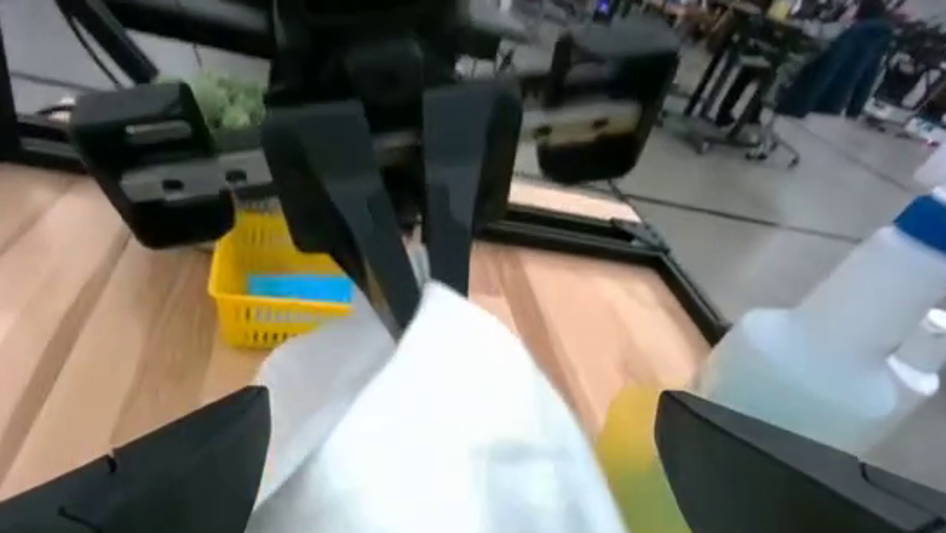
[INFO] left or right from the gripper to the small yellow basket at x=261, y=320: left
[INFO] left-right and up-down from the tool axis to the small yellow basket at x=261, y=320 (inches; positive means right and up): (-4.7, -3.5)
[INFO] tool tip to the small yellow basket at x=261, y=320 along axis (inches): 11.1
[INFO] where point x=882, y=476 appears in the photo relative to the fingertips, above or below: below
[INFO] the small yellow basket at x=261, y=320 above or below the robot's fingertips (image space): above
